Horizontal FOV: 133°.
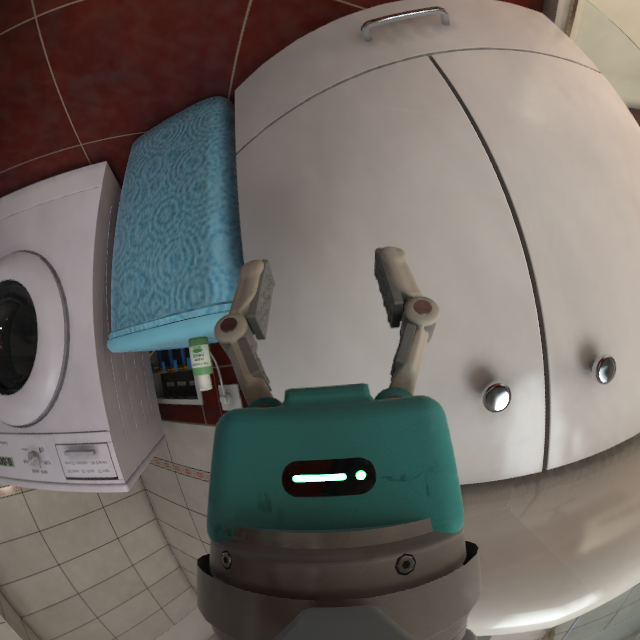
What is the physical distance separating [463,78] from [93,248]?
754 millimetres

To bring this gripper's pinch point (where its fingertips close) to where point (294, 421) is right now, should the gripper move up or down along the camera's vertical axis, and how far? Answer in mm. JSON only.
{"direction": "down", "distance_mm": 41}

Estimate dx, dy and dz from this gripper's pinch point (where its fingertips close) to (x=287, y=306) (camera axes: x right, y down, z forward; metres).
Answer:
(-0.039, 0.003, 0.199)

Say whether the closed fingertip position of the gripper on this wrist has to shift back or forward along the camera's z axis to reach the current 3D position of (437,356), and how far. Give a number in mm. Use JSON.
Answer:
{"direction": "forward", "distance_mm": 110}

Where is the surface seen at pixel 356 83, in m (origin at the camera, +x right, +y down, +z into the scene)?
(0.046, -0.296, 0.255)

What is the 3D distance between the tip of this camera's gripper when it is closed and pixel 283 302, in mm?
208

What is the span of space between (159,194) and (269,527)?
1.853 feet

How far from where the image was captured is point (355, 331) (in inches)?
10.59

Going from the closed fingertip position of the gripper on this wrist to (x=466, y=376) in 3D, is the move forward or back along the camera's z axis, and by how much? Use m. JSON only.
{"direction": "forward", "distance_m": 0.097}

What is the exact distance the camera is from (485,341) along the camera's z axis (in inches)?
8.19

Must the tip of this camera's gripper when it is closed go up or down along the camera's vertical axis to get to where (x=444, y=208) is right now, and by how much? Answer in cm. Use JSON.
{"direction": "up", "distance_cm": 8.3}

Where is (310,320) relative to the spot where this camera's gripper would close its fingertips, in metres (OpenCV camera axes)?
(-0.012, 0.019, 0.180)

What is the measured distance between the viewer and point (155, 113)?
43.5 centimetres

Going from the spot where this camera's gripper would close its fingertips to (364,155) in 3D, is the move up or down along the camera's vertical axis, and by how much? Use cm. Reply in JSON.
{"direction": "up", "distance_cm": 15.6}

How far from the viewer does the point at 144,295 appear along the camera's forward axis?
0.416 m

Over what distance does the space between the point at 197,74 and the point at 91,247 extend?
0.453 m

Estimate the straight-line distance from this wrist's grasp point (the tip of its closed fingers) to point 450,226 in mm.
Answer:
167

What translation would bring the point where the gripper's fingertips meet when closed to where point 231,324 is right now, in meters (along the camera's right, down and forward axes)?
(-0.033, 0.020, -0.024)

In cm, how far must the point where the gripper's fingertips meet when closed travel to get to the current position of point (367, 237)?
16.0

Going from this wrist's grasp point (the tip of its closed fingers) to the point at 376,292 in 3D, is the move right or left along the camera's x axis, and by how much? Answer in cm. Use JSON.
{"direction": "right", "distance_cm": 5.2}
